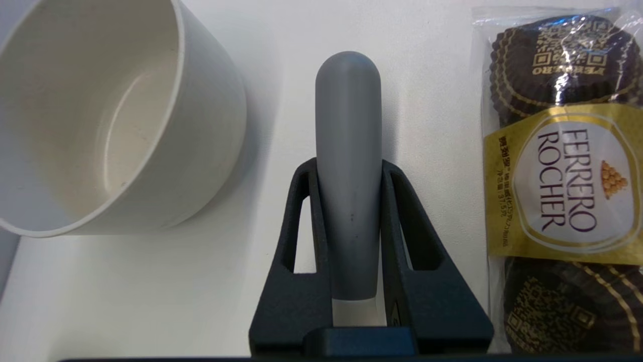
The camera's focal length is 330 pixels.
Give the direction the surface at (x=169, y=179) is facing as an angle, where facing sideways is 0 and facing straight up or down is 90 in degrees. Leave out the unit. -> 7
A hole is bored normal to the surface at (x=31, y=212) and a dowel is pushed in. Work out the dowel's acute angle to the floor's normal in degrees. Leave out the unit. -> 84
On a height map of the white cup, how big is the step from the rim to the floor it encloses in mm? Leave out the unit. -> 53
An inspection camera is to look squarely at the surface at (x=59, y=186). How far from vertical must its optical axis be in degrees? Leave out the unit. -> 88
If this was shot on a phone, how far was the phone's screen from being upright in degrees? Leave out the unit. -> 66
